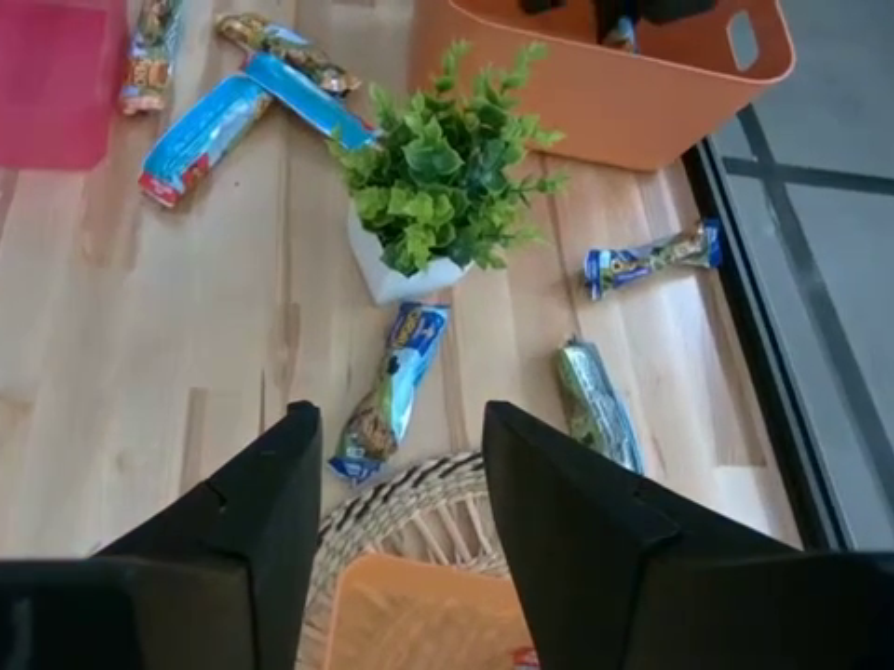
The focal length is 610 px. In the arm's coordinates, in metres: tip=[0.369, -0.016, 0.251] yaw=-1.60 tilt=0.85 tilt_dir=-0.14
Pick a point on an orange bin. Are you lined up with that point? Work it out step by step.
Orange bin: pixel (636, 105)
Spot straight below the gripper: (318, 579)
Offset right in the image ≈ 0.218 m
Offset up in the image ≈ 0.316 m
Image right, in the arm's axes = (cos(yaw), sin(yaw)) = (cos(-1.60), sin(-1.60)) = (-0.029, -1.000)
Image up, in the arm's axes = (-sin(yaw), cos(yaw)) = (1.000, -0.029)
Move = offset right × image right + offset up × image up = 0.218 × (-0.029, -1.000) + 0.316 × (1.000, -0.029) = (0.310, -0.227) m
Target = tip + move = (0.369, -0.016) + (0.310, -0.227) = (0.679, -0.243) m
Length of the move = √(0.310² + (-0.227)²) = 0.384 m
Lined up (within 0.02 m)? 0.384 ≥ 0.02, so no
